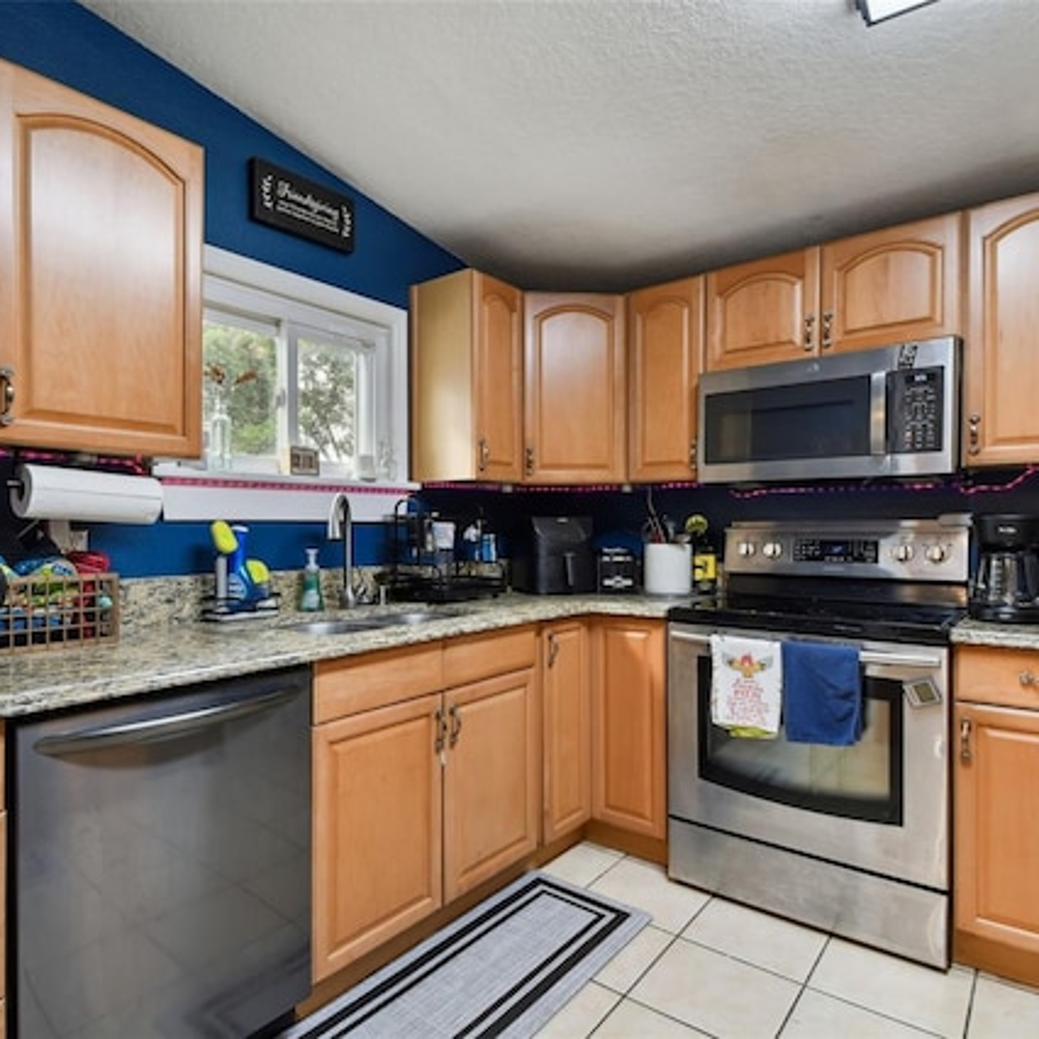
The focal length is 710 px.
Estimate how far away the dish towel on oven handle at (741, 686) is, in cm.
214.1
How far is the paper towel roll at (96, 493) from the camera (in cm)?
163.6
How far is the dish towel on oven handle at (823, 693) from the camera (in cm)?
202.5
